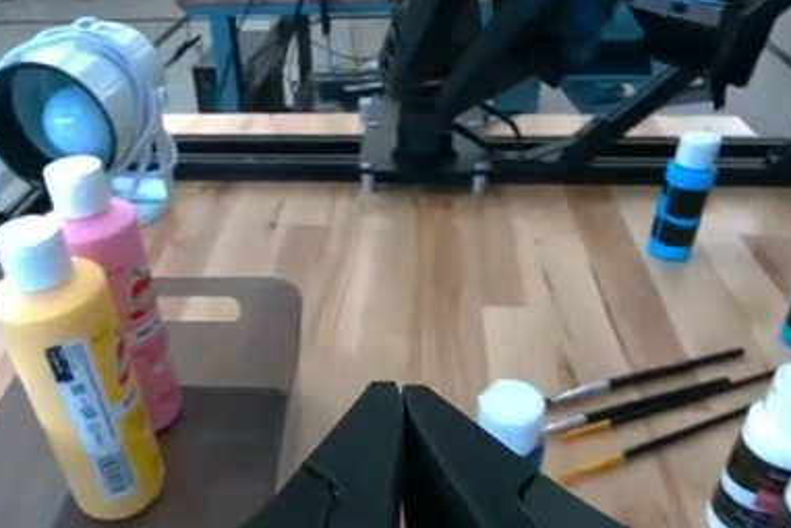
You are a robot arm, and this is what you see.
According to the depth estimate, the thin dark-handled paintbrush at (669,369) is 43.3 centimeters from the camera.
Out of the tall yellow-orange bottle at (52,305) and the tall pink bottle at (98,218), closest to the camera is the tall yellow-orange bottle.
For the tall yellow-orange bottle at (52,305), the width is 4.6 centimeters.
